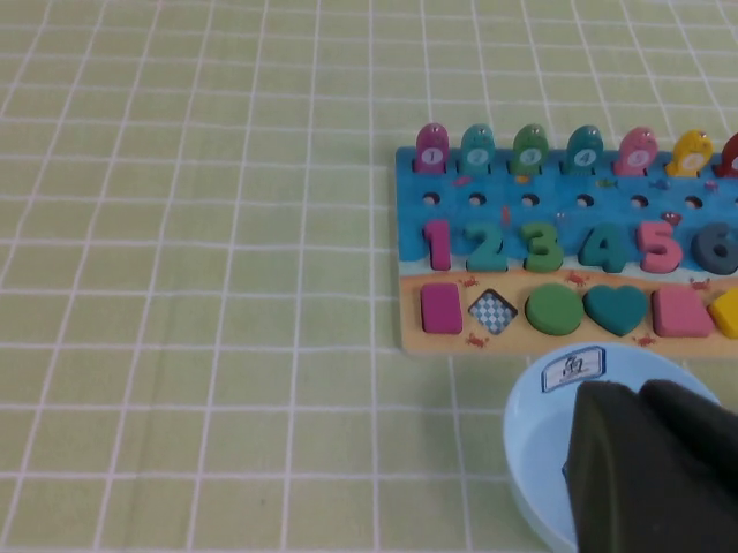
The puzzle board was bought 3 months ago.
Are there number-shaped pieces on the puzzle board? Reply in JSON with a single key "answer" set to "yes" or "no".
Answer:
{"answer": "yes"}
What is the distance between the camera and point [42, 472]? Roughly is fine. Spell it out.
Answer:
three hundred seventy-one millimetres
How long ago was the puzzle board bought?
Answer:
The puzzle board was bought 3 months ago.
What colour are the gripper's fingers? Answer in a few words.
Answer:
Black or very dark.
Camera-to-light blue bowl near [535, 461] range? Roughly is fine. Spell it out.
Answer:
three hundred eighty-five millimetres
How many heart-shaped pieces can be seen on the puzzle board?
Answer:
Just one.
